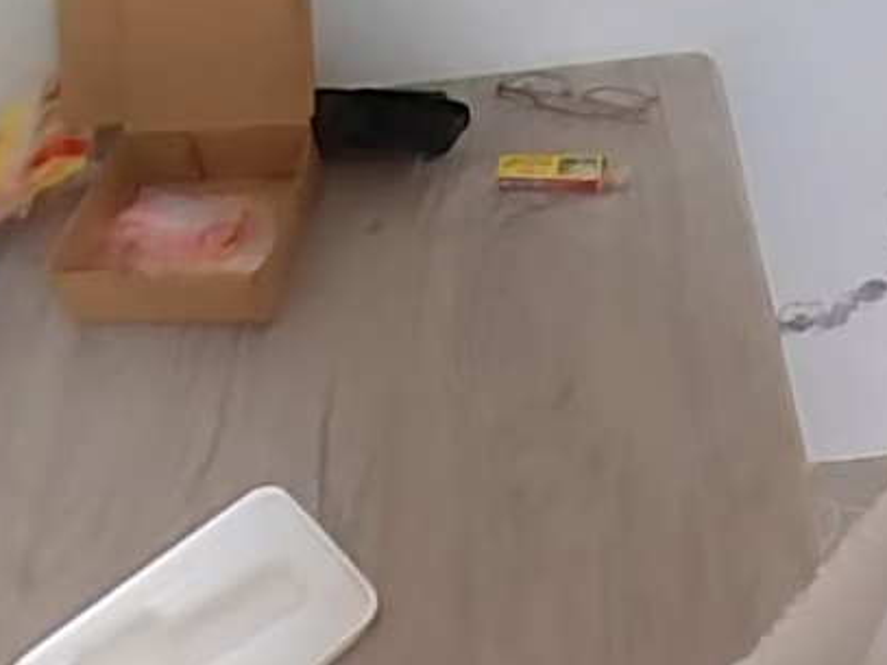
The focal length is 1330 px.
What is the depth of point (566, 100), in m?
1.096
